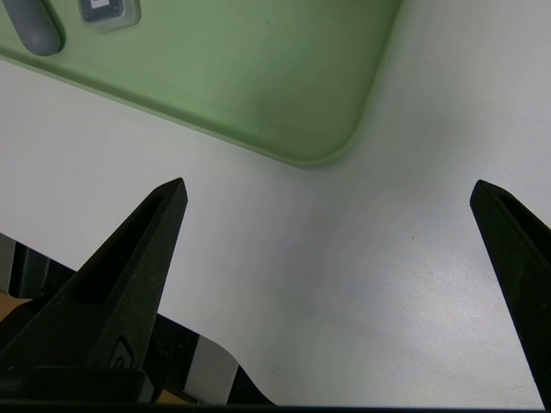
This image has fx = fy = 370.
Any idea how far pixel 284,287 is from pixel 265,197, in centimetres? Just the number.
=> 6.0
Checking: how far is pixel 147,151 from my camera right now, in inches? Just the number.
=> 10.2
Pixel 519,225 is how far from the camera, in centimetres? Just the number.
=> 9.1
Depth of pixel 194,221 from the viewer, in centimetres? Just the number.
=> 25.7
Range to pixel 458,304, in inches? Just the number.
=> 8.1
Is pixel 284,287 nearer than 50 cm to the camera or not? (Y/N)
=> Y
